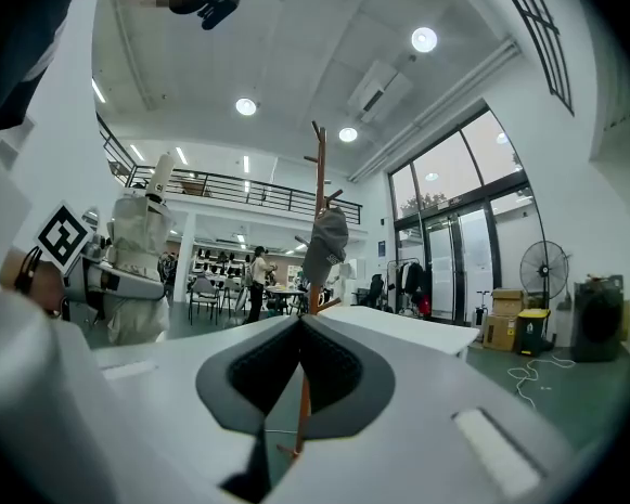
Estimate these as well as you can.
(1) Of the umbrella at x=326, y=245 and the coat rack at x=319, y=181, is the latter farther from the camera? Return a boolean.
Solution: true
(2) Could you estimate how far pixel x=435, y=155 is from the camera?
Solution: ~11.0 feet
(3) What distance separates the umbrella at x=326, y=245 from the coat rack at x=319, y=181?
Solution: ~1.0 feet
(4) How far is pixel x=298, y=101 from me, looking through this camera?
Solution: ~10.2 feet
